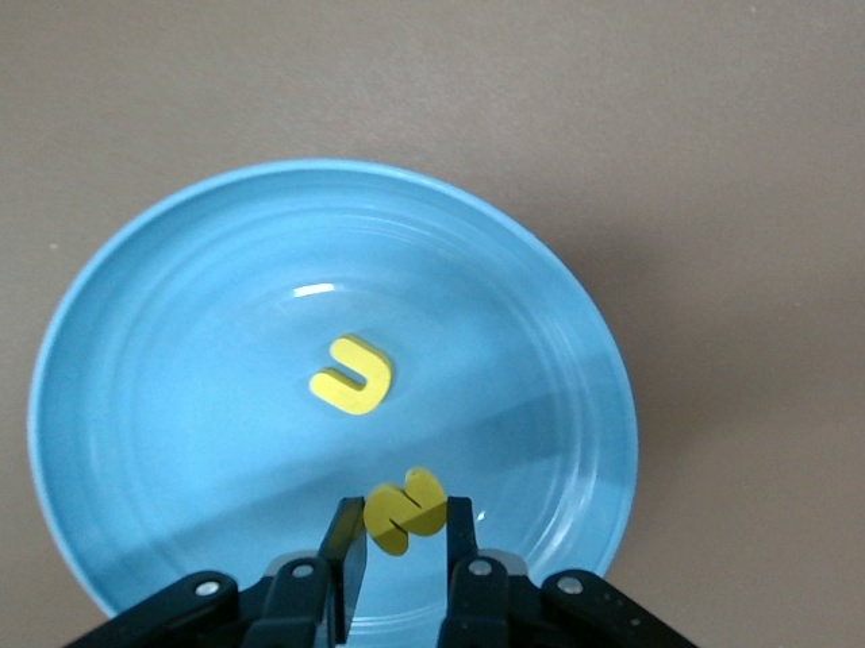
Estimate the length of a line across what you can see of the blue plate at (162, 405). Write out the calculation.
True size ≈ 18.4 cm
Edges: (30, 400), (620, 357)
Apparent size = √((620 − 30)² + (400 − 357)²) = 592 px
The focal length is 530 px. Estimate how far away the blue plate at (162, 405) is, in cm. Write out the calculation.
Depth = focal length × true size / apparent size = 530 × 18.4 / 592 = 16.5 cm
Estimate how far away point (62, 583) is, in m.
0.205
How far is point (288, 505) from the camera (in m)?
0.193
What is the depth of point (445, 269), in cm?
17.2
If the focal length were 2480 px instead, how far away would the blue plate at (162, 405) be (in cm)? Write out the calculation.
Depth = focal length × true size / apparent size = 2480 × 18.4 / 592 = 77.1 cm
